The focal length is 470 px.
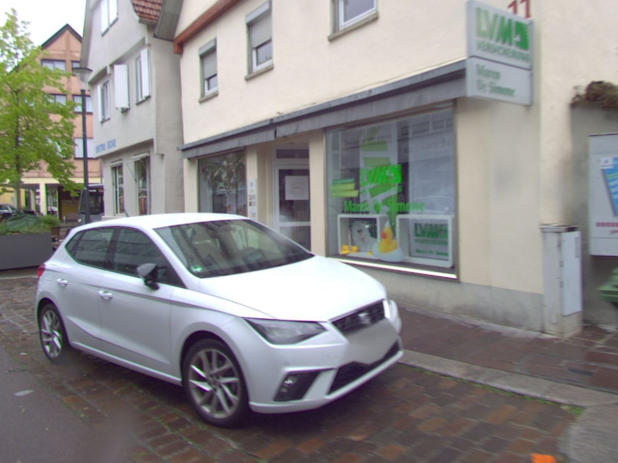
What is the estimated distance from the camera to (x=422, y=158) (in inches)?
265

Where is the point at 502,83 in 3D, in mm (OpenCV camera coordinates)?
(1873, -1393, 4470)

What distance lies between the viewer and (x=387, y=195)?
7.34 metres

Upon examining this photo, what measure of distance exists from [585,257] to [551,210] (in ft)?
1.88

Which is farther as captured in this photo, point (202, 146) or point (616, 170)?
point (202, 146)

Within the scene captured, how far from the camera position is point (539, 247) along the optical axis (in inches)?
189

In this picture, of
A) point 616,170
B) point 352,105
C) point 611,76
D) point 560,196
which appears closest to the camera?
point 616,170

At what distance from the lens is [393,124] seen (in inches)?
278

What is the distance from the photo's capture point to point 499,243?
519 centimetres

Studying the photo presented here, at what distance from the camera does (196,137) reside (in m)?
12.5

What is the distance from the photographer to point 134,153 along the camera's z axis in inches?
628

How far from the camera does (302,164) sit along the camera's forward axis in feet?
32.9

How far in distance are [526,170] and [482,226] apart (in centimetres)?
81

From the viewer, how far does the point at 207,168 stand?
12.3 m

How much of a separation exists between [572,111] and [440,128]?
1811mm

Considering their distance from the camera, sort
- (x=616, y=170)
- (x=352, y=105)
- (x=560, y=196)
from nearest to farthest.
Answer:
1. (x=616, y=170)
2. (x=560, y=196)
3. (x=352, y=105)

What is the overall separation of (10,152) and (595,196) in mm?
13041

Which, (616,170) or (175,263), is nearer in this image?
(616,170)

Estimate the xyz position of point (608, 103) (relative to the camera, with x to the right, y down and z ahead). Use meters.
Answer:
(3.10, -1.28, 4.74)

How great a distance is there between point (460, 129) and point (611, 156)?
5.22 ft

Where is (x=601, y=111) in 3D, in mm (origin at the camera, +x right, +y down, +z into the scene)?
(3080, -1223, 4827)

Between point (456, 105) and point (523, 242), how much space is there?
1.97 metres

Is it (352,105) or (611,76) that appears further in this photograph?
(352,105)
